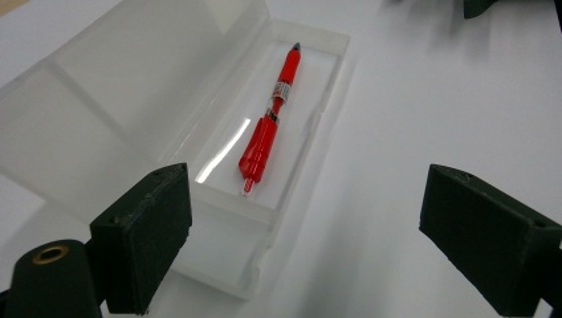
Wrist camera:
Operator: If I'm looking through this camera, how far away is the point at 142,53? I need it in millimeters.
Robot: 154 millimetres
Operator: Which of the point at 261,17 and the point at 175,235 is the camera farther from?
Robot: the point at 261,17
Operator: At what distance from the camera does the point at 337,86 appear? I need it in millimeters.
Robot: 234 millimetres
